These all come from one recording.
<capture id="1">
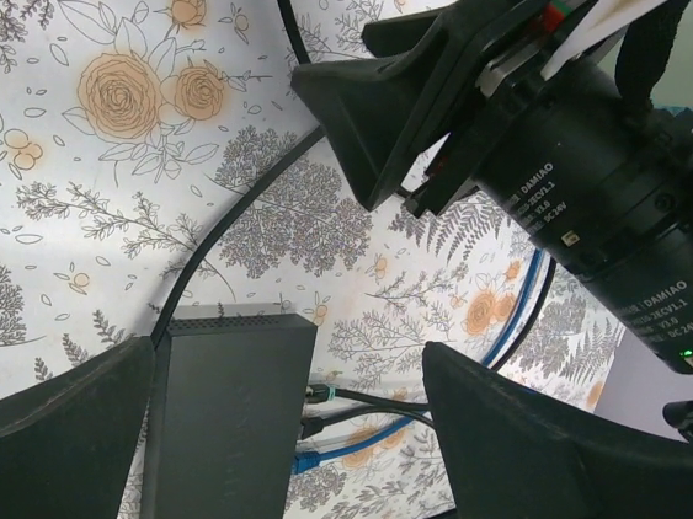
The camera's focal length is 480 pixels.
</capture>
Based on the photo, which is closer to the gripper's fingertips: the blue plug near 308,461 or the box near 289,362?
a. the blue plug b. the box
b. the box
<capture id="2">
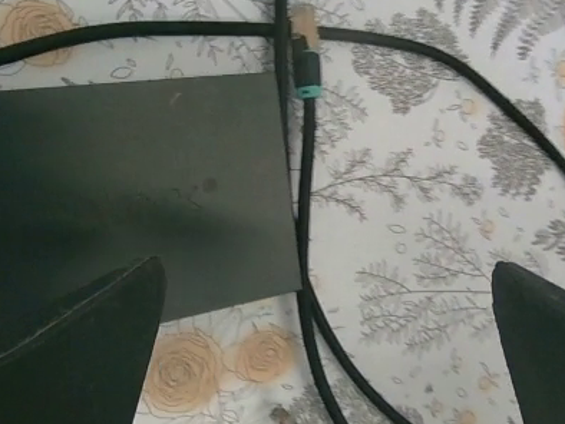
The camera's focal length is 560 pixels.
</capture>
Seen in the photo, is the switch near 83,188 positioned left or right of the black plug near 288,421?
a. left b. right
a. left
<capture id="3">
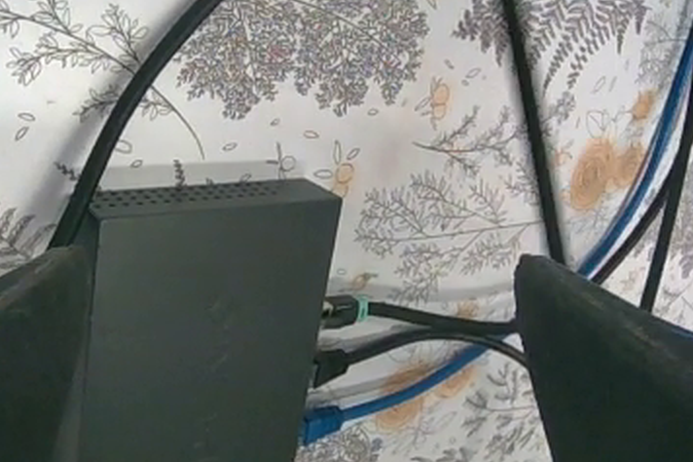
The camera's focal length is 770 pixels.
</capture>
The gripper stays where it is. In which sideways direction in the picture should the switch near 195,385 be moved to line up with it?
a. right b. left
a. right
